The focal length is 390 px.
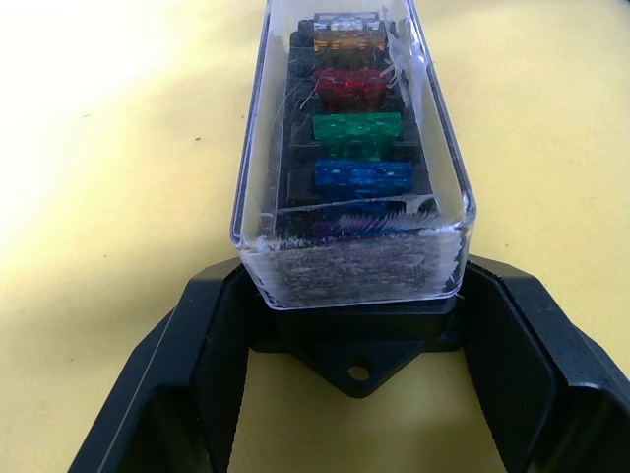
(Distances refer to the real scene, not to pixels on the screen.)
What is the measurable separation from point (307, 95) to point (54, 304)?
0.298ft

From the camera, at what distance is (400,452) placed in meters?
0.079

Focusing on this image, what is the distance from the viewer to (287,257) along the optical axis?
0.211ft

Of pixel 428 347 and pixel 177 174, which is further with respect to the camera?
pixel 177 174

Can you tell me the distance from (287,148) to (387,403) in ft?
0.201

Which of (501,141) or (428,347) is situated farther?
(501,141)

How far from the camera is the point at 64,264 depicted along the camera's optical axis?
11.7 cm

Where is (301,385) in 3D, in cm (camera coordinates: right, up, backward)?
(-0.3, -3.5, -8.9)

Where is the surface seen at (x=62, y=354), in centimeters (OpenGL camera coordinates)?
(-6.4, -3.1, -9.8)

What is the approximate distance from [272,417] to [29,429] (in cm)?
5.6

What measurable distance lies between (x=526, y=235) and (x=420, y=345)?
50 mm

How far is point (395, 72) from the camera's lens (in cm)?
10.4

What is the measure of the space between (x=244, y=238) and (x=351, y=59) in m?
0.072

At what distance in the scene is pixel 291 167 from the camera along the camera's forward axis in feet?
0.275

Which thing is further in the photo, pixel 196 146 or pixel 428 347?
pixel 196 146

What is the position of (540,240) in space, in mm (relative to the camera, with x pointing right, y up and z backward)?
(61, -2, -104)

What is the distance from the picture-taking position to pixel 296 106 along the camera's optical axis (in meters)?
0.101

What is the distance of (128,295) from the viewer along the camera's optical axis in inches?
4.22

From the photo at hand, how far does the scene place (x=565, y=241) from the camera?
0.103 metres

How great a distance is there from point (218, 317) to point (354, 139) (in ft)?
0.161

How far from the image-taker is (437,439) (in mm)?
79
